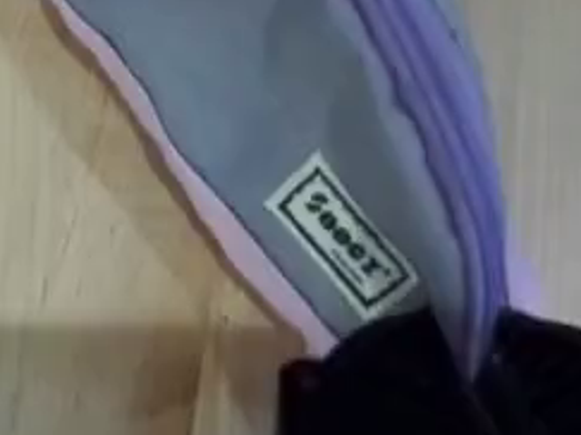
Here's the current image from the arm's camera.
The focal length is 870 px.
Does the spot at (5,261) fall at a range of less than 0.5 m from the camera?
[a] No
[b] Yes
[b] Yes

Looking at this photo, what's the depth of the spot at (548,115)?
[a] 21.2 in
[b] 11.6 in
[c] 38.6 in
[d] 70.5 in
[b] 11.6 in

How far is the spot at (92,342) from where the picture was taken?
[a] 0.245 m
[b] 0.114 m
[a] 0.245 m

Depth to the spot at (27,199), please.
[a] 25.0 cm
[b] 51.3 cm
[a] 25.0 cm

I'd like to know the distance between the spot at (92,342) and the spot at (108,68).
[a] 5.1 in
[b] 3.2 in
[b] 3.2 in

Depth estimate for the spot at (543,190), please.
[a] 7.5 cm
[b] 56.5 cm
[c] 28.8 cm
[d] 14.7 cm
[c] 28.8 cm

